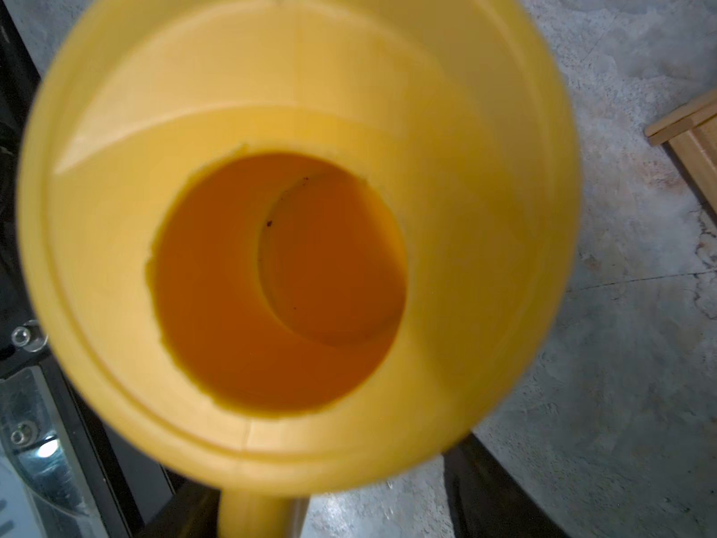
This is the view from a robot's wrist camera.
Prompt: Need depth of pixel <605, 57> from the camera.
[A] 64 cm [B] 33 cm [C] 17 cm [D] 125 cm
Response: [C] 17 cm

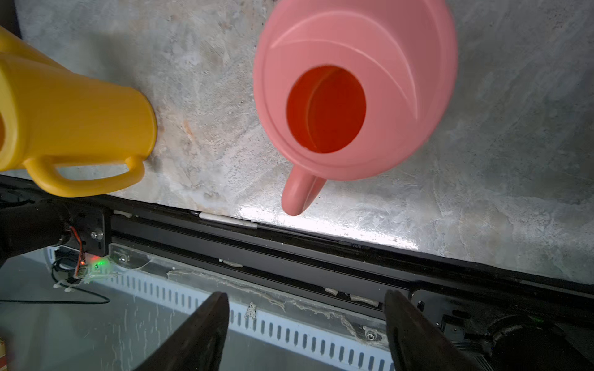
Prompt: Need depth of pixel <544, 243> from the camera.
[A] 37 cm [B] 19 cm [C] 73 cm [D] 9 cm
Response: [B] 19 cm

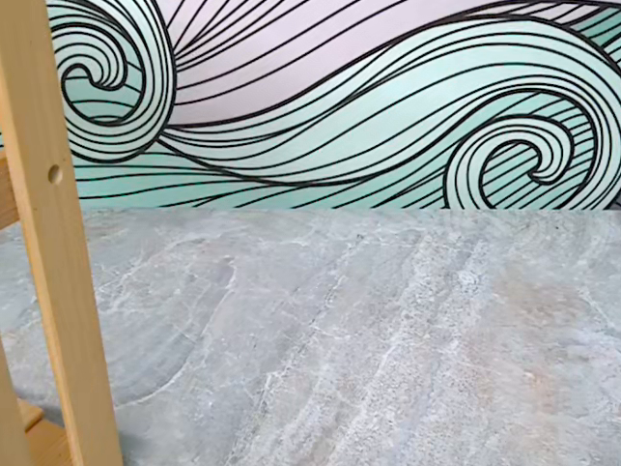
Prompt: Need depth of pixel <446, 196> from the camera.
[A] 106 cm [B] 51 cm [C] 73 cm
Response: [B] 51 cm

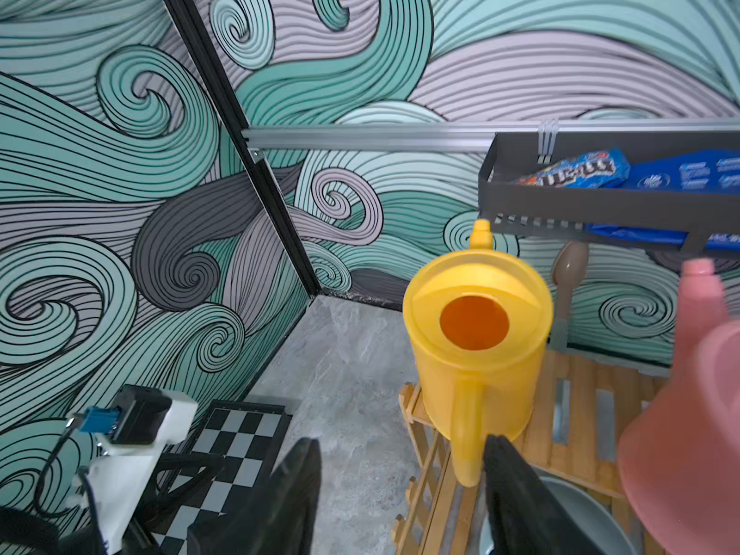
Prompt: Need depth of pixel <689, 292> from the camera.
[A] 34 cm [B] 19 cm
Response: [B] 19 cm

